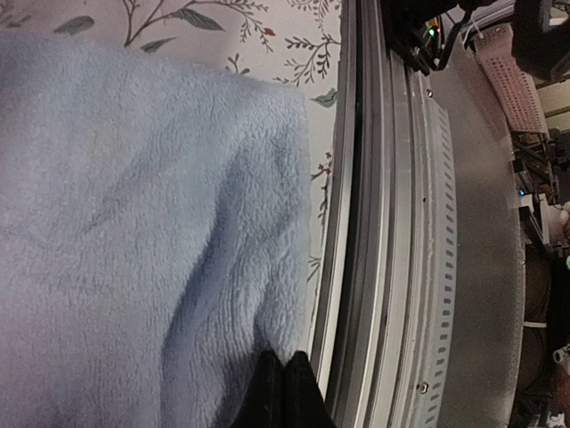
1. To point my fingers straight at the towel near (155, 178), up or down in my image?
up
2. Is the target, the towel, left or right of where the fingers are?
left
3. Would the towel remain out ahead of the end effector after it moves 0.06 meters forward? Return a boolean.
False
